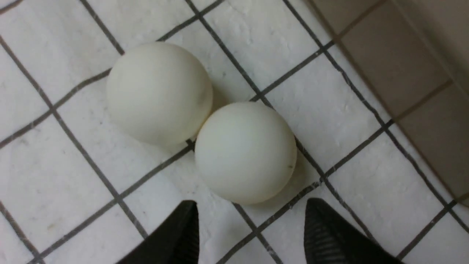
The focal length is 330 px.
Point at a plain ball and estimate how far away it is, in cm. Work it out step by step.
Position in the image: (244, 143)
Opposite edges: (200, 129), (290, 176)
Span in the image = √((290 - 200)² + (176 - 129)²) = 102 px
True span ≈ 3.8 cm
Distance from the camera = focal length · true span / span in the image = 330 · 3.8 / 102 = 12.3 cm
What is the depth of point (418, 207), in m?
0.158
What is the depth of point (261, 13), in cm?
16.1
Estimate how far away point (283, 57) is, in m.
0.159
